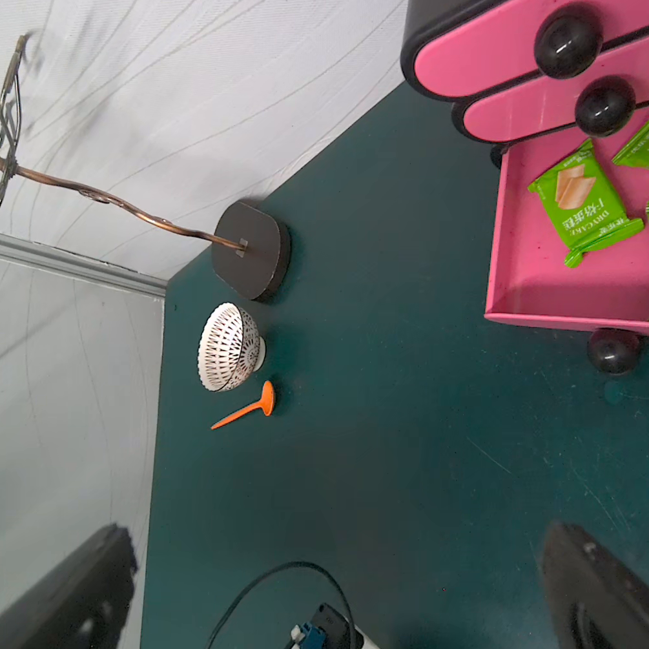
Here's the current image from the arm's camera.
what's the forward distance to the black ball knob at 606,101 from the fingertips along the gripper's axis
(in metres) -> approximately 0.210 metres
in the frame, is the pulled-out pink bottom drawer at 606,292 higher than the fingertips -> yes
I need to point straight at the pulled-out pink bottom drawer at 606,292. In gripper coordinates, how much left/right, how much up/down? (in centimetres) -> right: 19.9 centimetres / down: 4.2 centimetres
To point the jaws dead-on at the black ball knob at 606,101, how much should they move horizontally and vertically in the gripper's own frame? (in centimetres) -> right: 15.7 centimetres / up: 7.6 centimetres
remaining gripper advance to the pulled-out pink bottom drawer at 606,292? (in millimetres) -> approximately 223 millimetres
